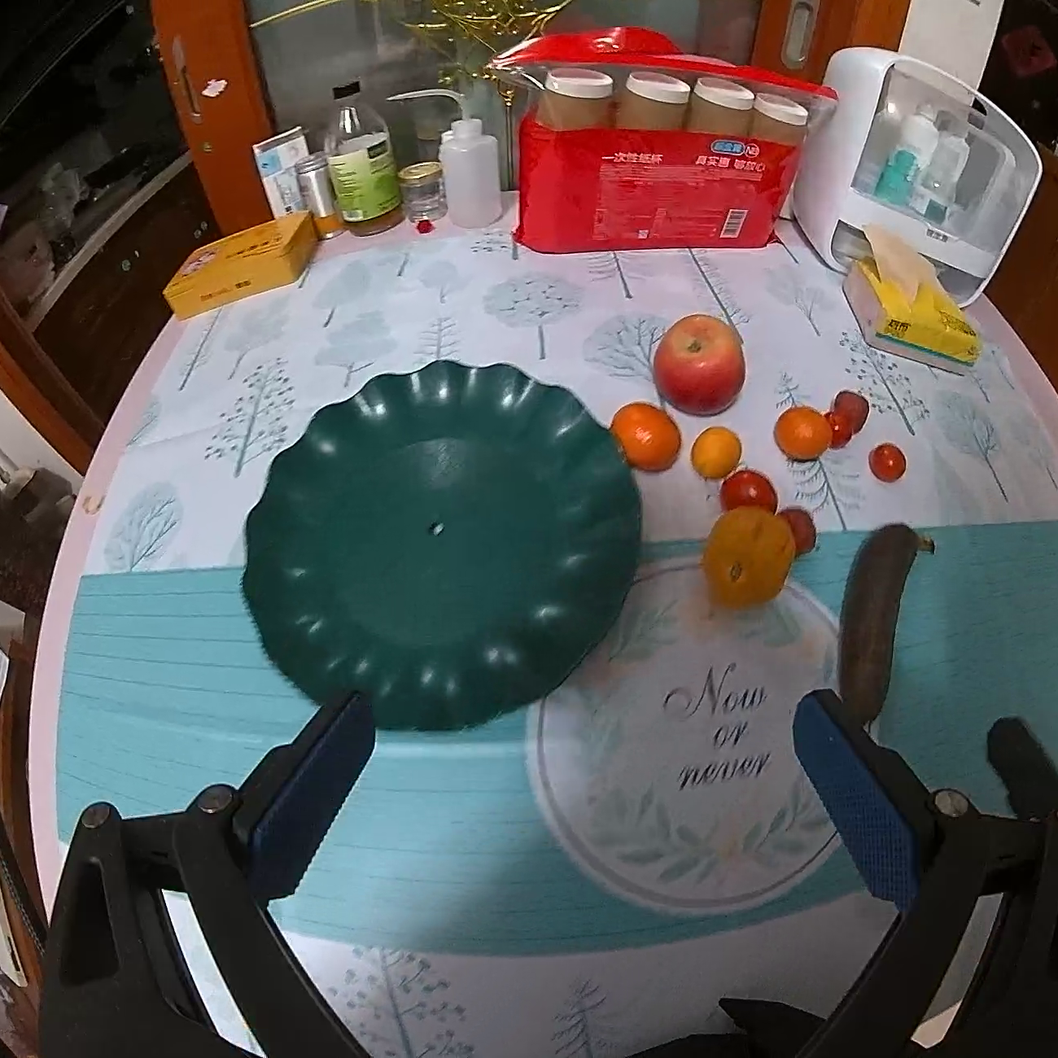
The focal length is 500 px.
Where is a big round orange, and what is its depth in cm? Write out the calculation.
Location: (646, 435)
Edge pixels: (631, 404), (665, 469)
Span in the image = sqrt((665 - 631)^2 + (469 - 404)^2) = 73 px
Physical span ≈ 4.5 cm
Distance from the camera = focal length * physical span / span in the image = 500 * 4.5 / 73 = 30.8 cm
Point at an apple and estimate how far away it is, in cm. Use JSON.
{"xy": [701, 351], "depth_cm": 30.5}
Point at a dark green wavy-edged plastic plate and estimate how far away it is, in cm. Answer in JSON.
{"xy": [443, 545], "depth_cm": 28.7}
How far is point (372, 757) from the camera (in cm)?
23.7
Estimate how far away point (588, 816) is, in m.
0.230
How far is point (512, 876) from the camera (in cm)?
21.5
